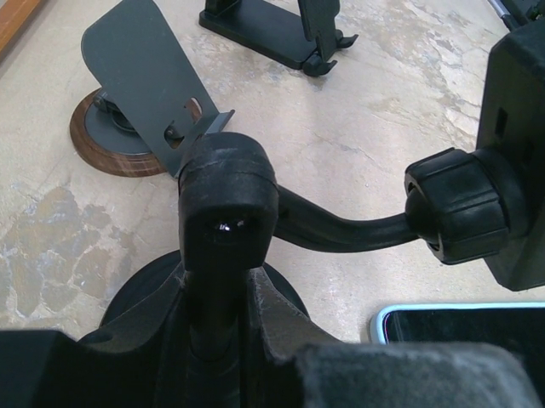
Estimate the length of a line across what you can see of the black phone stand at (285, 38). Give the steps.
Real size ~ 12.3 cm
Opposite edges: (227, 38), (356, 38)
Size in the image = 356 - 227 = 129 px
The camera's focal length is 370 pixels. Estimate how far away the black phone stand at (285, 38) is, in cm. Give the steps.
Distance = focal length * real size / size in the image = 370 * 12.3 / 129 = 35.3 cm
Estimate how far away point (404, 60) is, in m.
0.359
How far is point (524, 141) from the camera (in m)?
0.098
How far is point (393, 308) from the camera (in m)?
0.203
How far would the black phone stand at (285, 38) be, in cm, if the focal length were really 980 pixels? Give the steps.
Distance = focal length * real size / size in the image = 980 * 12.3 / 129 = 93.4 cm
